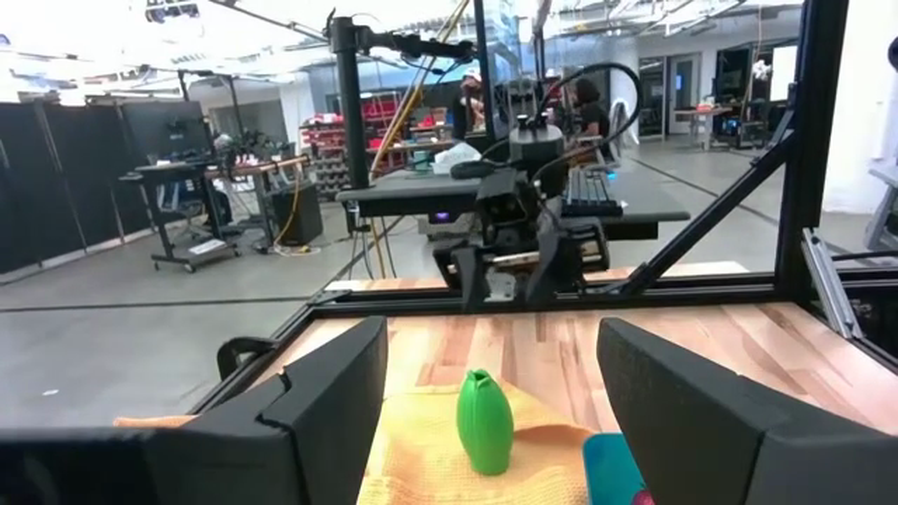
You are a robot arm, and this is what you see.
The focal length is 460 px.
Prompt: What's the minimum gripper opening that fits around the green toy?
A. 0.033 m B. 0.049 m C. 0.073 m D. 0.022 m
Response: B

Prompt: The green toy — how long is it?
A. 0.022 m B. 0.011 m C. 0.045 m D. 0.091 m
Response: D

